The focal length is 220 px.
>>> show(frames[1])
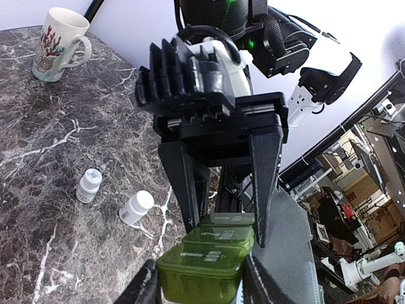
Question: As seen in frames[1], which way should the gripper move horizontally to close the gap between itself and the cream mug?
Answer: Left

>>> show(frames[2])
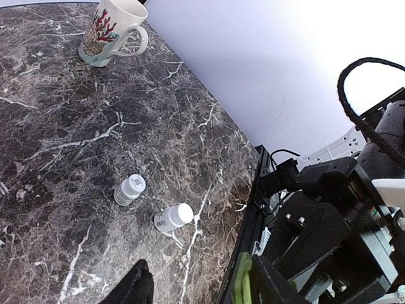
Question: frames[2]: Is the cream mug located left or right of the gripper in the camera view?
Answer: Left

